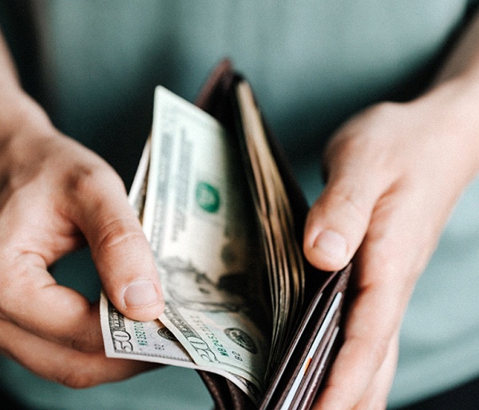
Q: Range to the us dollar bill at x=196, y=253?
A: 16.0 inches
